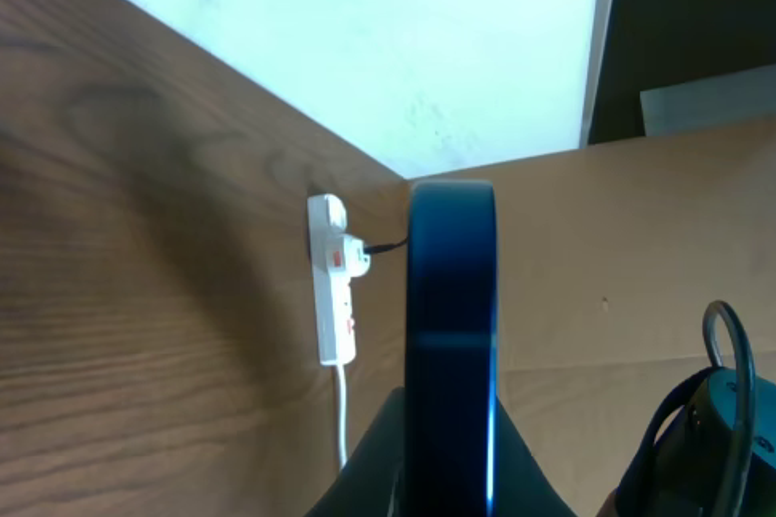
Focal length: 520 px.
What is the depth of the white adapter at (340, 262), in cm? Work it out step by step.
Actual size ≈ 20.6 cm
Endpoints: (336, 196), (347, 363)
Apparent size = sqrt((347 - 336)^2 + (363 - 196)^2) = 167 px
Depth = focal length * actual size / apparent size = 520 * 20.6 / 167 = 64.1 cm
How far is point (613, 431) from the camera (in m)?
0.924
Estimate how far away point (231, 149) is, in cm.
49.8
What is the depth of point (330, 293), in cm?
61.7
